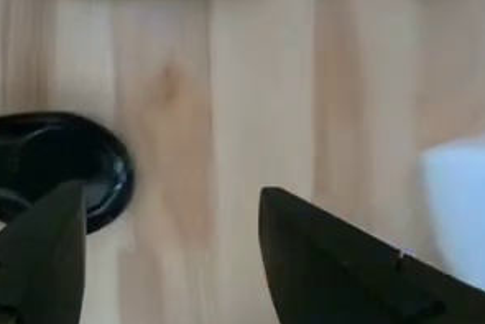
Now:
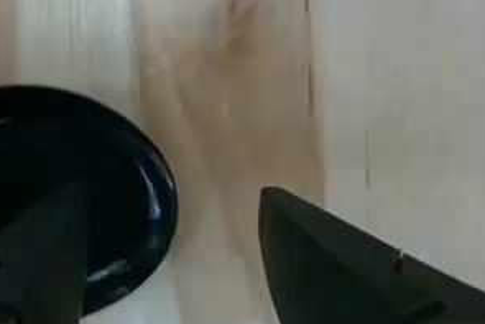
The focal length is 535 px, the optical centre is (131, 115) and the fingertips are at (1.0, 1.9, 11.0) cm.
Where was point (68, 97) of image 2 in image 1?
[78, 119]
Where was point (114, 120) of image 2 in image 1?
[103, 132]
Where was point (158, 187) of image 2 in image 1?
[123, 170]
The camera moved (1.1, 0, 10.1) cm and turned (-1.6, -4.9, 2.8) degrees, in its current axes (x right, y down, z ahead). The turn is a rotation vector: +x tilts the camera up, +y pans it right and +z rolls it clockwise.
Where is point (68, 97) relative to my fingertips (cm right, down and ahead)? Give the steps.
In image 1: (78, 119)
Lens distortion: small
Without the rotation = (78, 119) rotated by (1.6, 4.9, -2.8) degrees = (124, 106)
Parallax in x = 124 - 68 = 56 px
Pixels from centre = 124 - 131 = -7 px
Depth = (focal length * move right - pixels from centre * move ahead) / parallax = (535 * 1.1 - (-7) * 10.1) / 56 = (588.5 - (-70.7)) / 56 = 659.2 / 56 = 11.8 cm
Right of the camera = (x - centre x) * depth / focal length = (68 - 131) * 11.8 / 535 = -1.4 cm
Down from the camera = (y - centre y) * depth / focal length = (97 - 115) * 11.8 / 535 = -0.4 cm
From the fingertips = (right, down, depth) - fingertips = (-1.4, -0.4, 11.8) - (1.0, 1.9, 11.0) = (-2.4, -2.3, 0.8) cm
Would the fingertips close on that exact spot? no
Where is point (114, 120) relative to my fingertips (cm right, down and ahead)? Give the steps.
In image 1: (103, 132)
Lens distortion: small
Without the rotation = (103, 132) rotated by (1.6, 4.9, -2.8) degrees = (149, 117)
Parallax in x = 149 - 114 = 35 px
Pixels from centre = 149 - 131 = 18 px
Depth = (focal length * move right - pixels from centre * move ahead) / parallax = (535 * 1.1 - 18 * 10.1) / 35 = (588.5 - 181.8) / 35 = 406.7 / 35 = 11.6 cm
Right of the camera = (x - centre x) * depth / focal length = (114 - 131) * 11.6 / 535 = -0.4 cm
Down from the camera = (y - centre y) * depth / focal length = (120 - 115) * 11.6 / 535 = 0.1 cm
From the fingertips = (right, down, depth) - fingertips = (-0.4, 0.1, 11.6) - (1.0, 1.9, 11.0) = (-1.4, -1.8, 0.6) cm
Would the fingertips close on that exact spot? maybe
